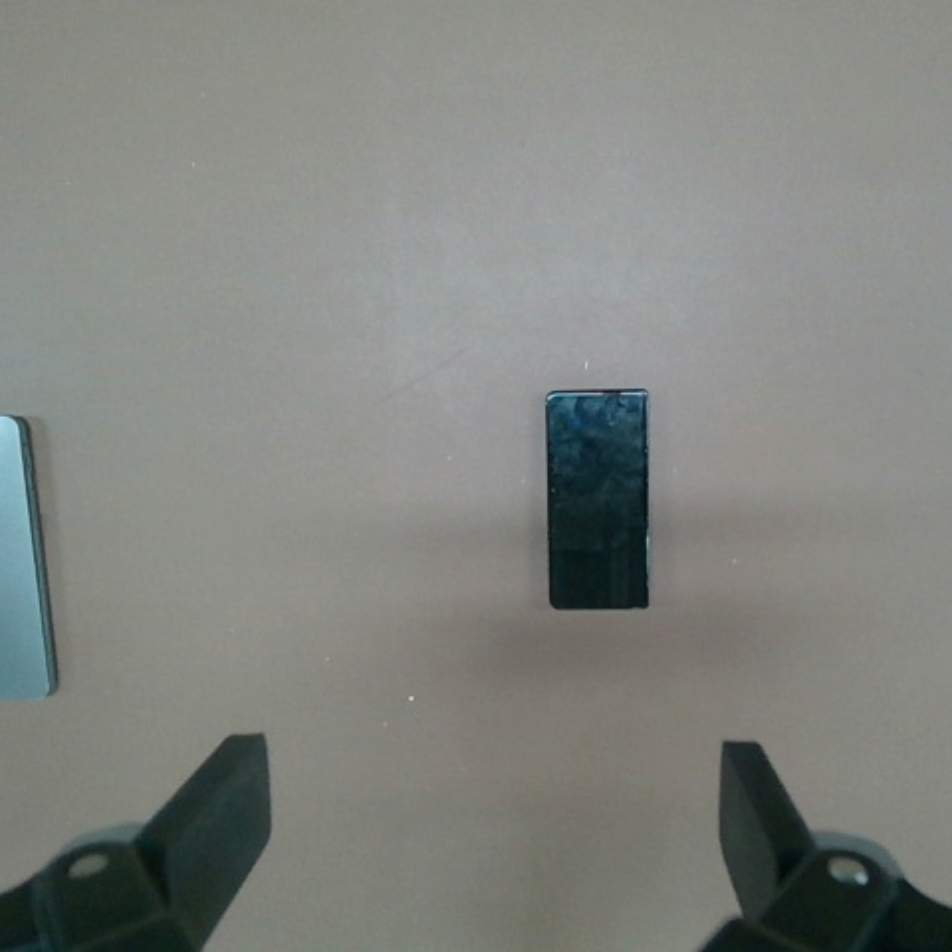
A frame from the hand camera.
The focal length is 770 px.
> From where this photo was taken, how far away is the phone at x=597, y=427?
54.3 cm, roughly.
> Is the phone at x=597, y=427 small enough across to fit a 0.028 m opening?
No.
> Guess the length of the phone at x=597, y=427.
That's around 15.4 cm.
